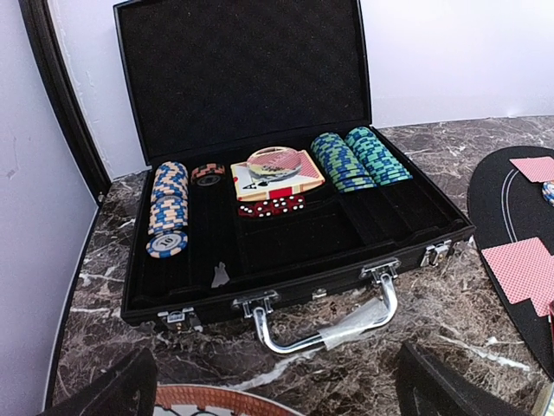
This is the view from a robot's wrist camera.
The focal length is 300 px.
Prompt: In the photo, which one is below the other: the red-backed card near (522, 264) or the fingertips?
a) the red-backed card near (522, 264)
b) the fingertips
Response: b

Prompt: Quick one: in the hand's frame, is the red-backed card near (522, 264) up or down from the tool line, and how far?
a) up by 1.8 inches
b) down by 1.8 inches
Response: b

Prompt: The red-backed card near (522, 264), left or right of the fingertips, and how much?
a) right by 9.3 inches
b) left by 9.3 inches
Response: a

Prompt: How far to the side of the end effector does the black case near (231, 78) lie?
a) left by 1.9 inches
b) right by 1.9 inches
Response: a

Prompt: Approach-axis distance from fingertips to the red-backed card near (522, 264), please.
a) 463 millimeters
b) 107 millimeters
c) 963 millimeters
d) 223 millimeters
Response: b

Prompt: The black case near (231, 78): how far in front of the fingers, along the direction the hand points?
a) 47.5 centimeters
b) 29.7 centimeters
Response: b

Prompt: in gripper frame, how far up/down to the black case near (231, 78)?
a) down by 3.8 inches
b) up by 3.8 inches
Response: b

